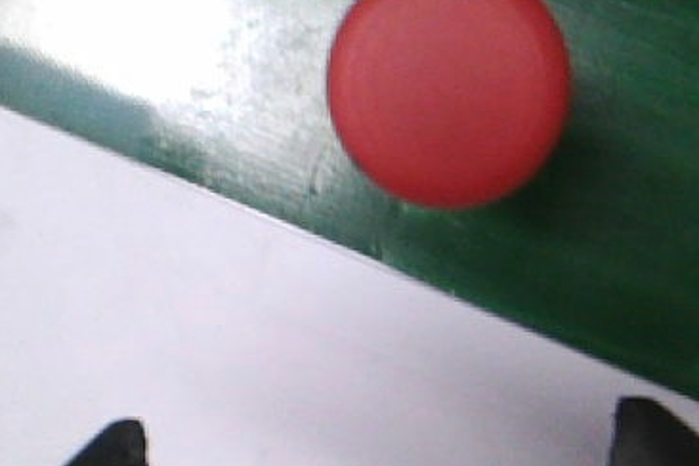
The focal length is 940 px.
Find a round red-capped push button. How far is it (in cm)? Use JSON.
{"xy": [447, 71], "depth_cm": 9.7}
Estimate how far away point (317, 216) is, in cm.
22.6
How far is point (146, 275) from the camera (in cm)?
30.4
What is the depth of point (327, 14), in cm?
22.1
